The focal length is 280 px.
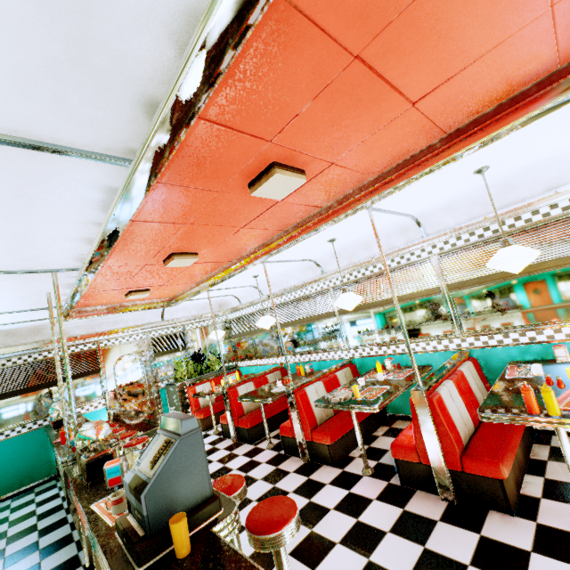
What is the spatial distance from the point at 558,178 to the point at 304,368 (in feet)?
16.9

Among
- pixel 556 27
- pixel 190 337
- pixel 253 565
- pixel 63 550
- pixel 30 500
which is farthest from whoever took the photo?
pixel 190 337

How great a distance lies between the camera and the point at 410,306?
4.59 meters

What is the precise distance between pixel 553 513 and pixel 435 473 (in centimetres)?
88

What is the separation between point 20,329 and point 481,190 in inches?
305

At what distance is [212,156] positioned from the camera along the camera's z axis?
184 cm

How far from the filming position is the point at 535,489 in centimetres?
270

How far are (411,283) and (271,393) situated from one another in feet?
9.87

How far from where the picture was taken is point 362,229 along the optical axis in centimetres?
416

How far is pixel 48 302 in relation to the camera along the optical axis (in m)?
3.49

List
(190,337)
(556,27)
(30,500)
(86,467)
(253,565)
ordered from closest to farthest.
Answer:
(253,565)
(556,27)
(86,467)
(30,500)
(190,337)

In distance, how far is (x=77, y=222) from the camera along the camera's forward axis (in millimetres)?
2039

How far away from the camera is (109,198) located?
6.02 ft

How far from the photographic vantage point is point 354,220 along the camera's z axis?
11.9 feet

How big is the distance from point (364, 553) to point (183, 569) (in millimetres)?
1976

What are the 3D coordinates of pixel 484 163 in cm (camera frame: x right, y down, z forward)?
(195, -118, 277)

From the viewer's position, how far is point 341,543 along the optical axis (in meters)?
2.61

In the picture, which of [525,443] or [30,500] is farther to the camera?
[30,500]

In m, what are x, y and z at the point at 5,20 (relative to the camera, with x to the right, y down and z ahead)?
(-0.81, -0.77, 0.82)

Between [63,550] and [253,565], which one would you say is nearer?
[253,565]

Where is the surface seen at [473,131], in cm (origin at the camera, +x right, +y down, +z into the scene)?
(141, -115, 213)

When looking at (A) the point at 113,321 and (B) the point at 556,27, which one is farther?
(A) the point at 113,321

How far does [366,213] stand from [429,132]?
1.30 meters
